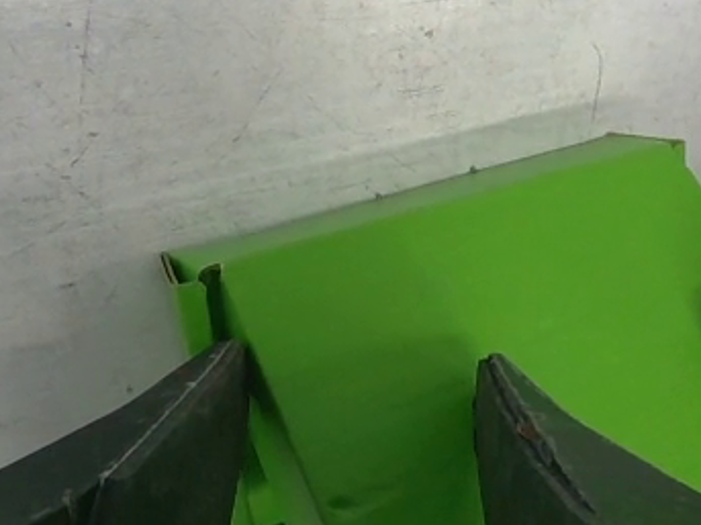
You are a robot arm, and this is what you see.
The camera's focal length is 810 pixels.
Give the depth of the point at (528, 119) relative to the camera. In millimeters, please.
205 millimetres.
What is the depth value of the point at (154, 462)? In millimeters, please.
95 millimetres.
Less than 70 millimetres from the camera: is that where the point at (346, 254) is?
No.
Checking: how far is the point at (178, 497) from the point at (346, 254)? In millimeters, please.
62 millimetres.
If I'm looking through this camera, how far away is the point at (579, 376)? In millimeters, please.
153 millimetres.
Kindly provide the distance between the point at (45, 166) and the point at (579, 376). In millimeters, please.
109 millimetres.
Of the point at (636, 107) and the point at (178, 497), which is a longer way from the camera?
The point at (636, 107).
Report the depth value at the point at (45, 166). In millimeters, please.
154 millimetres.
